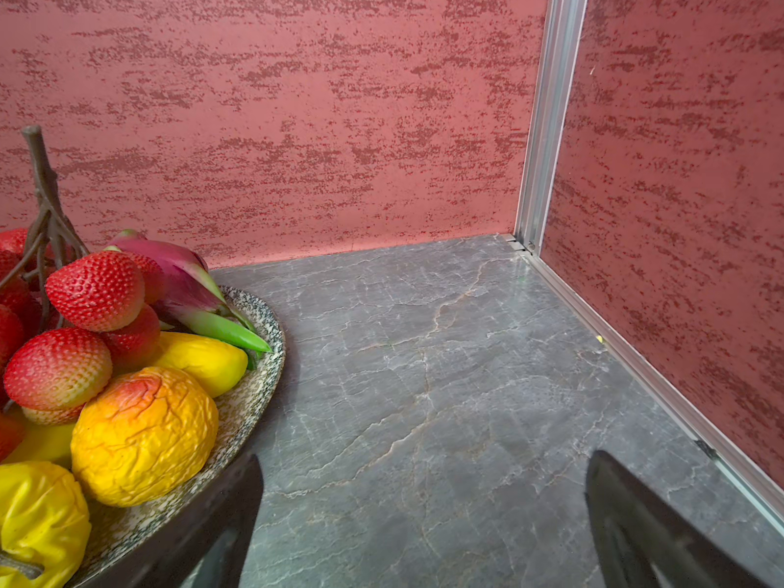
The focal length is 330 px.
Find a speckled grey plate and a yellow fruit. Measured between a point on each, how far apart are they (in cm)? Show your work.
Speckled grey plate: at (121, 529), depth ≈ 17.7 cm
Yellow fruit: at (147, 427), depth ≈ 17.3 cm
Difference across the image ≈ 5.5 cm
Depth difference = 17.7 - 17.3 = 0.4 cm
Distance = sqrt(difference across the image^2 + depth difference^2) = sqrt(5.5^2 + 0.4^2) = 5.5 cm
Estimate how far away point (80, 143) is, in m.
0.359
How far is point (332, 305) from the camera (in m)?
0.361
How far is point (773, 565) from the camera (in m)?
0.173
